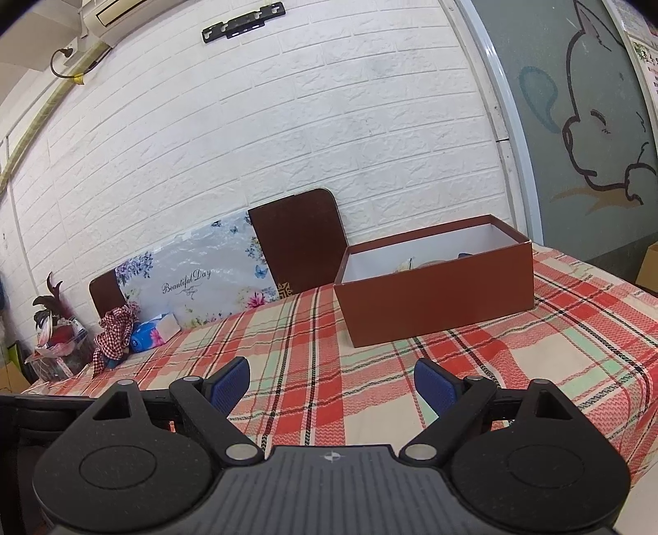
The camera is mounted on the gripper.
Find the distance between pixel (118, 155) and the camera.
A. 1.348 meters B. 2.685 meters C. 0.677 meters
C. 0.677 meters
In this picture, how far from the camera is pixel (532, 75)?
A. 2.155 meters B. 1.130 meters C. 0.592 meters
C. 0.592 meters
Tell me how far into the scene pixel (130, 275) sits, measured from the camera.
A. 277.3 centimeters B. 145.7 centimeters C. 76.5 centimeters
C. 76.5 centimeters
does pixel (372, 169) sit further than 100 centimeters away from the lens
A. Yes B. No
B. No
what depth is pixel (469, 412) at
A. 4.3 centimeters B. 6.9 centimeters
B. 6.9 centimeters
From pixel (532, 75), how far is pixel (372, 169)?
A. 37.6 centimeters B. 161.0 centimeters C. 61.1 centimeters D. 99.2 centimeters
C. 61.1 centimeters
